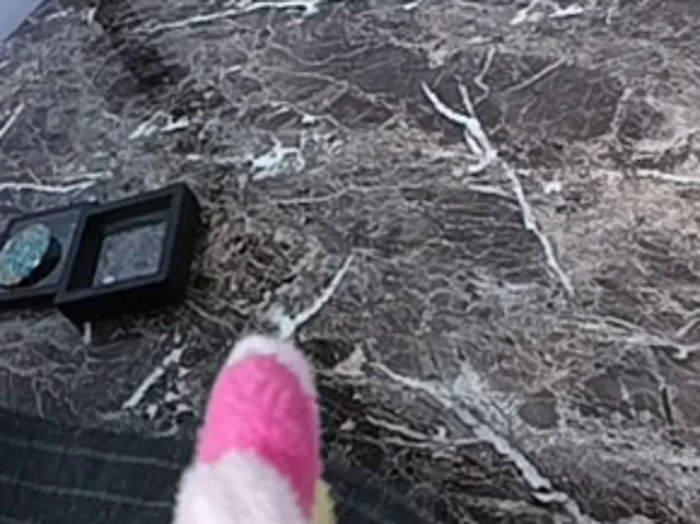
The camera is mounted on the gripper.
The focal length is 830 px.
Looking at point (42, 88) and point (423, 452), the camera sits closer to point (423, 452).
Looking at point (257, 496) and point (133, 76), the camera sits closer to point (257, 496).
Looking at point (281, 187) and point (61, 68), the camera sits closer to point (281, 187).
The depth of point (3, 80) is 647mm.
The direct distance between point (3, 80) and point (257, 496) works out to 661mm.
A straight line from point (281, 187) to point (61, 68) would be 289mm long.
